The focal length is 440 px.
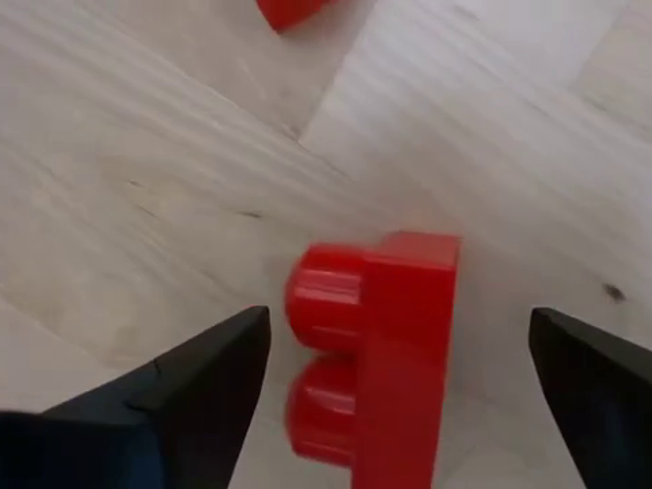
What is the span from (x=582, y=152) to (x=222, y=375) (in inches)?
3.93

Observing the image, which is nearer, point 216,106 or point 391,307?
point 391,307

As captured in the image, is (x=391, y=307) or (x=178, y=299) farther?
(x=178, y=299)

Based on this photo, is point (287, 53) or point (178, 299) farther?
point (178, 299)

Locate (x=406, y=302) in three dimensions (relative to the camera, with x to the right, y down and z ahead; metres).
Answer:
(0.016, 0.012, 0.087)

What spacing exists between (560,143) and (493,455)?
0.094m

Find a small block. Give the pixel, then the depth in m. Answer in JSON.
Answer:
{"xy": [376, 347], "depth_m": 0.092}

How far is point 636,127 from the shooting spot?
103 mm

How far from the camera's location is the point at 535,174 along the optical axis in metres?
0.110

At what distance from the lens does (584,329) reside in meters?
0.086

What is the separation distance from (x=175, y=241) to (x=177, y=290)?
0.015 meters

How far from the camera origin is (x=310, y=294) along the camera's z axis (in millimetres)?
100

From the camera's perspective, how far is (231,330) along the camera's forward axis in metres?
0.089

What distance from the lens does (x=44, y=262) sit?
14.5cm

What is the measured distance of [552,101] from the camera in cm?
10.6

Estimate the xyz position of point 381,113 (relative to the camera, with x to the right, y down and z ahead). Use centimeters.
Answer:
(1.5, -3.5, 11.5)

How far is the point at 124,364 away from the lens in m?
0.148

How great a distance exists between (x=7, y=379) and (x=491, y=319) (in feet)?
0.533
